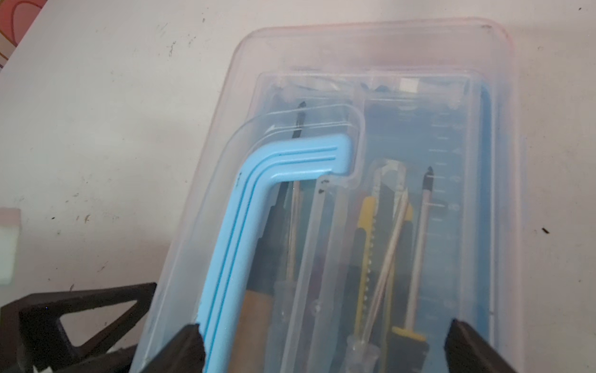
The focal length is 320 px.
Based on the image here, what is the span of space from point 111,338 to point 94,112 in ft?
0.859

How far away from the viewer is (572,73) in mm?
226

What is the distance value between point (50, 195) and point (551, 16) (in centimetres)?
52.5

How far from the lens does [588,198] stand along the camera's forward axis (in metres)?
0.201

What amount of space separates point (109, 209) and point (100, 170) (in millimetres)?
51

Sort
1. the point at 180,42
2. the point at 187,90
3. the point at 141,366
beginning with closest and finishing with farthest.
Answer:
the point at 141,366 < the point at 187,90 < the point at 180,42

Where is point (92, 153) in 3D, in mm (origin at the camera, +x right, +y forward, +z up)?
(-230, 375, 37)

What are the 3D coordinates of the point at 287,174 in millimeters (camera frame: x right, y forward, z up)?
(-4, 134, 5)

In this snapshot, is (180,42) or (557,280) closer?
(557,280)

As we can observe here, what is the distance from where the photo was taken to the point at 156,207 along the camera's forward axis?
32.1 cm

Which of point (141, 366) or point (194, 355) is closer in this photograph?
point (194, 355)

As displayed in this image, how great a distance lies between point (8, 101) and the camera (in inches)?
18.45

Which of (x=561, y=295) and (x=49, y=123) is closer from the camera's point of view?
(x=561, y=295)

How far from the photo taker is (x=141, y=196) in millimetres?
331

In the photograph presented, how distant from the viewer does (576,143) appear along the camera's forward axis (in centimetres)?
21.2

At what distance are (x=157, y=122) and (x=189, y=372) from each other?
31.5 cm

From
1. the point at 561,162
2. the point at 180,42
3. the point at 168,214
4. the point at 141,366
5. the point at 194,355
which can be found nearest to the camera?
the point at 194,355

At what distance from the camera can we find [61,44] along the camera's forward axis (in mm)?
474

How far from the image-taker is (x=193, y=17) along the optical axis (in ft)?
1.296

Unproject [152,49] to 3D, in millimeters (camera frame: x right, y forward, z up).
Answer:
(-182, 402, 163)

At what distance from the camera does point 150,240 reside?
0.311 m

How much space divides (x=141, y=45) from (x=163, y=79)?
0.074m

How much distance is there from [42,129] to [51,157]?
5.0 cm
